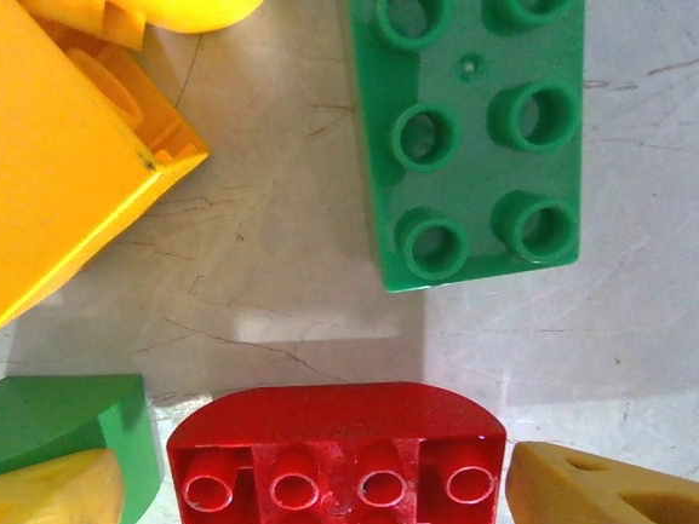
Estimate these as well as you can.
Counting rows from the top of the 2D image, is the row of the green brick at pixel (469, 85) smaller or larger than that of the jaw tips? The row number is smaller for the green brick at pixel (469, 85).
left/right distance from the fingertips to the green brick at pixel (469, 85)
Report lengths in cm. The TCP must translate sideways to align with the green brick at pixel (469, 85), by 2.1 centimetres to the right.
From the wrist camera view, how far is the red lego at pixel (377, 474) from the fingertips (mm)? Distance from the claw tips to the red lego at pixel (377, 474) is estimated at 13 millimetres.
